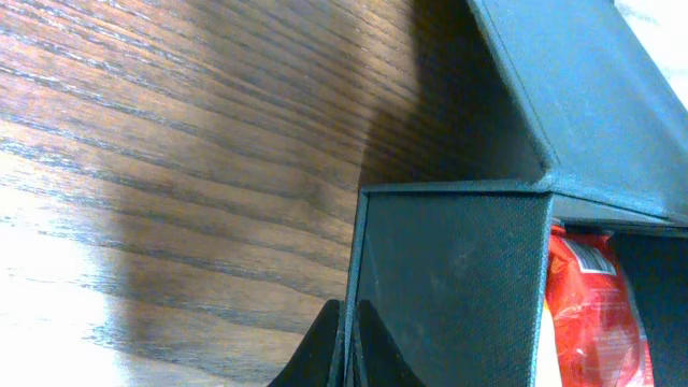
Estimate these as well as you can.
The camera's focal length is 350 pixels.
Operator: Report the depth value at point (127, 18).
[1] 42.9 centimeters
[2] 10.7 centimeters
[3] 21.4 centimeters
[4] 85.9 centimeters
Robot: [2] 10.7 centimeters
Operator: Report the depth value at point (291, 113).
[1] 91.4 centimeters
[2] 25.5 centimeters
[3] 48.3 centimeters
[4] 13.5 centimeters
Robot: [4] 13.5 centimeters
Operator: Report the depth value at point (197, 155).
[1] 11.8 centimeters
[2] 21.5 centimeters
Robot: [1] 11.8 centimeters
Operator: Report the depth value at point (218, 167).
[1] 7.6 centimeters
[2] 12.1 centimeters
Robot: [2] 12.1 centimeters
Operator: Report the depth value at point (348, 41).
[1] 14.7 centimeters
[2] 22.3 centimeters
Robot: [1] 14.7 centimeters
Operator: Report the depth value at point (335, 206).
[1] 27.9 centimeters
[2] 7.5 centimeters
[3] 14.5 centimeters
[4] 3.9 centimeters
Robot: [3] 14.5 centimeters
